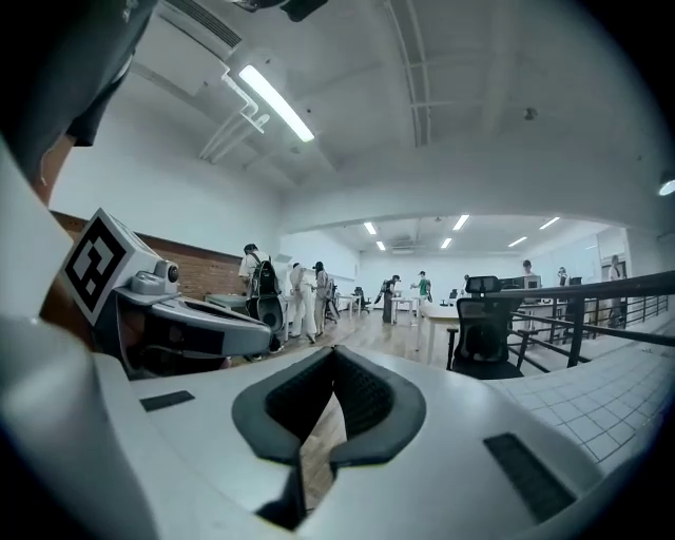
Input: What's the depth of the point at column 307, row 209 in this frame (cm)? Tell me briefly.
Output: The camera is separated from the point at column 307, row 209 by 323.3 cm.
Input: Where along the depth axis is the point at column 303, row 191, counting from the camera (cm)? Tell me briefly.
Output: In this image, the depth of the point at column 303, row 191 is roughly 332.4 cm.
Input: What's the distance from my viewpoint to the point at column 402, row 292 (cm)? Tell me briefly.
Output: The point at column 402, row 292 appears at a camera distance of 469.1 cm.
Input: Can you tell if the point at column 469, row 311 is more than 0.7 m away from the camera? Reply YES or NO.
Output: YES
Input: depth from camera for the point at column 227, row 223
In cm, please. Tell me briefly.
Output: The estimated depth of the point at column 227, row 223 from the camera is 240.8 cm.
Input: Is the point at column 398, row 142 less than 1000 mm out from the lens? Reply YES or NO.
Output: NO
